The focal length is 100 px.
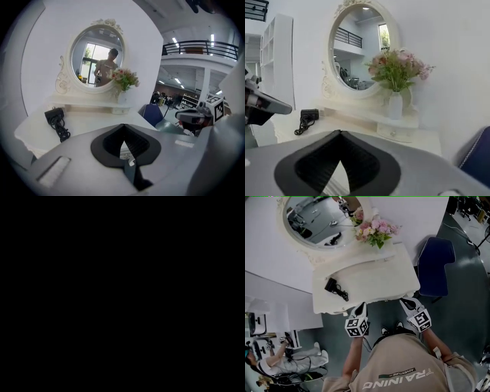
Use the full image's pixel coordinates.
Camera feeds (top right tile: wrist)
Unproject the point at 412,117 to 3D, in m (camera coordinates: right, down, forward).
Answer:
(0.216, 0.095, 0.495)

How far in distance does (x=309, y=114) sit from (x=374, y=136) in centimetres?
39.9

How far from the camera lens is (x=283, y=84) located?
0.95m

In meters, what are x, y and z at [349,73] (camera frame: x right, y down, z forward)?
(-0.122, -0.167, 0.687)

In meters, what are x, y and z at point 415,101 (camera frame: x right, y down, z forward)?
(0.244, 0.021, 0.533)

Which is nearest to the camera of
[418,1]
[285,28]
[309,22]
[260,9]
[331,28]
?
[418,1]

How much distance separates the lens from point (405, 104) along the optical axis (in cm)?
52.4

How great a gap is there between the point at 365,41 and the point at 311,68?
57.6cm

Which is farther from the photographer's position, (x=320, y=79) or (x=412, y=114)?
(x=320, y=79)

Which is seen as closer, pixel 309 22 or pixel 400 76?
pixel 400 76

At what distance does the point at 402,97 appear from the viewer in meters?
0.48

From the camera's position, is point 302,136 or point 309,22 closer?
point 302,136

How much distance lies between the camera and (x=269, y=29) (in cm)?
76.9

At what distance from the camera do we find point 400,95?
0.47 meters

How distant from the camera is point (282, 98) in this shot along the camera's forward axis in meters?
0.97

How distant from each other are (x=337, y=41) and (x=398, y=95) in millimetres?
569

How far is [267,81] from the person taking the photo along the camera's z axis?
45.25 inches

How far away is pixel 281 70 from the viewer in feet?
2.97

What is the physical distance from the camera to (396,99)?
1.537 ft

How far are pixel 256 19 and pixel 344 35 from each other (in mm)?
3202

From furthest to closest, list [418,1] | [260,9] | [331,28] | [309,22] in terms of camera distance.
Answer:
[260,9], [309,22], [331,28], [418,1]

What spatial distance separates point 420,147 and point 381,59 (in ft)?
1.31

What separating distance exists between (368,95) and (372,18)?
0.47 m
